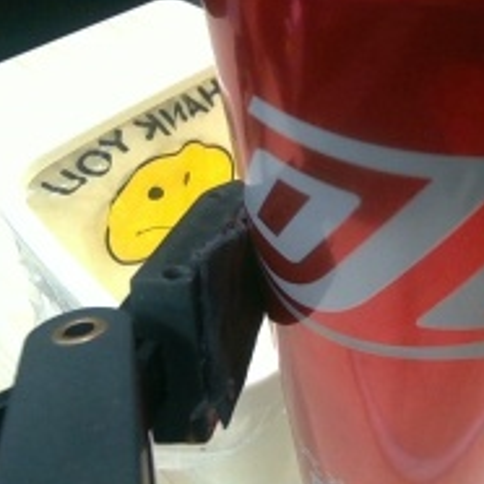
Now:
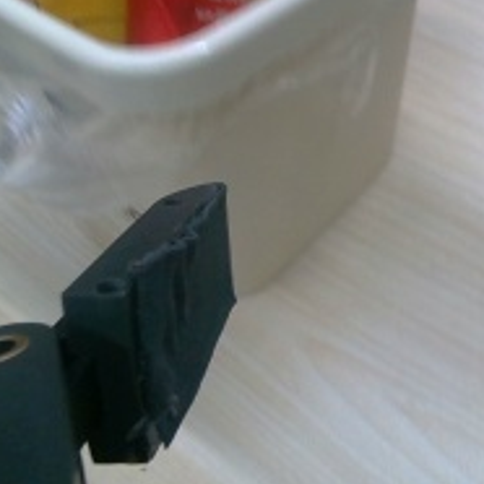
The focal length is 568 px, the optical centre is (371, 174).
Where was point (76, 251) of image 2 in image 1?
hidden
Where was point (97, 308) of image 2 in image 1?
on the gripper
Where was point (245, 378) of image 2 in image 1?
out of view
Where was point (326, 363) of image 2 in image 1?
out of view
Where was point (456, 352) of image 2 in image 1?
out of view
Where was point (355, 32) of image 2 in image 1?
hidden
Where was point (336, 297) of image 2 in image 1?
out of view
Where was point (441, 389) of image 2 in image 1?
out of view
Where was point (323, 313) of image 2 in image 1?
out of view
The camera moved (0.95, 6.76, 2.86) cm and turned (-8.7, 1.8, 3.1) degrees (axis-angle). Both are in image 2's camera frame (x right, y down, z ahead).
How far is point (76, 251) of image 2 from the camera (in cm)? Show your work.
Same point in image 1: hidden, so can't triangulate
Depth ≈ 27.8 cm
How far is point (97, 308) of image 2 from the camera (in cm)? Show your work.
Same point in image 1: it moves with the camera, so can't triangulate
Depth ≈ 6.4 cm
